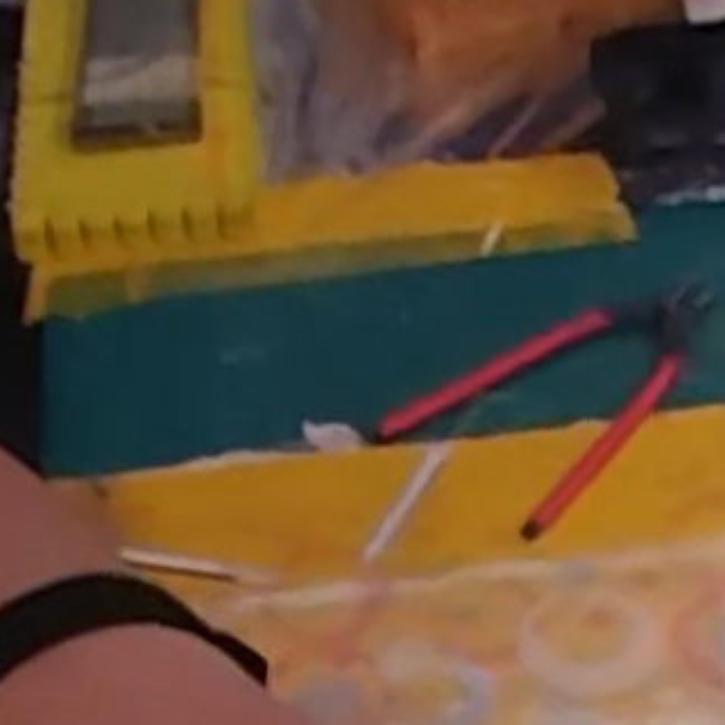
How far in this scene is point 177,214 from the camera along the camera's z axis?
0.59m

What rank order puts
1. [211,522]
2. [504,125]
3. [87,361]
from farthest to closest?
[504,125]
[87,361]
[211,522]

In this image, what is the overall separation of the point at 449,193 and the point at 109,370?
0.14 metres

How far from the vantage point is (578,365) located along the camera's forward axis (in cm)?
54.6

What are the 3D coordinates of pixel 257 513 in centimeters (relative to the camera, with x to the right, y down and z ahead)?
(-3.0, 4.3, 49.4)

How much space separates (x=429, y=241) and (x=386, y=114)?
9.5 cm

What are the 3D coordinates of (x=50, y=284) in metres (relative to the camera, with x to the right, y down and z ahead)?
(-0.104, -0.026, 0.587)

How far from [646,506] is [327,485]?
0.09 m

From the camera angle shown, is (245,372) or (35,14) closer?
(245,372)

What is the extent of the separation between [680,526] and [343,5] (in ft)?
1.03

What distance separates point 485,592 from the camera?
0.47 metres

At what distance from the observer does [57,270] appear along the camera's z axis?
0.59 meters

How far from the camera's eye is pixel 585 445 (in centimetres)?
51.8

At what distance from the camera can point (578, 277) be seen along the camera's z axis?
1.916 ft

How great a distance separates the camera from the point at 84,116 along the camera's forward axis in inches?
24.87

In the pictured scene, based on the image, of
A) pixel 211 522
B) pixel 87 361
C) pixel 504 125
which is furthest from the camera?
pixel 504 125

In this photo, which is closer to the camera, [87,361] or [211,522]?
[211,522]

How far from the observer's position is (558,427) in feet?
1.73

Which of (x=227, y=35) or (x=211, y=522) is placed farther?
(x=227, y=35)

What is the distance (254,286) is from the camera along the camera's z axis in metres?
0.59

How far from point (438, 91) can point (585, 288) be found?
0.468ft

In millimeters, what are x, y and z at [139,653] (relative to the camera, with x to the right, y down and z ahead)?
(-41, 54, 318)

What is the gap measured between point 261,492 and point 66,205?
0.15 m
